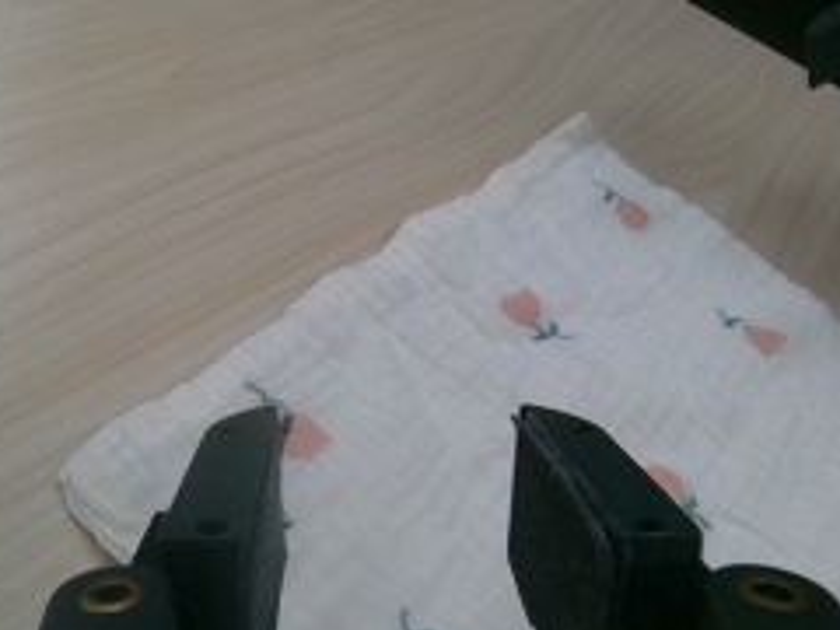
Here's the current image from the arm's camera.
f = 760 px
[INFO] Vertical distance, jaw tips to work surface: 7.3 centimetres
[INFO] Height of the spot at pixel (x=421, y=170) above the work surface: 0.0 centimetres
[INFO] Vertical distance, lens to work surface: 16.1 centimetres
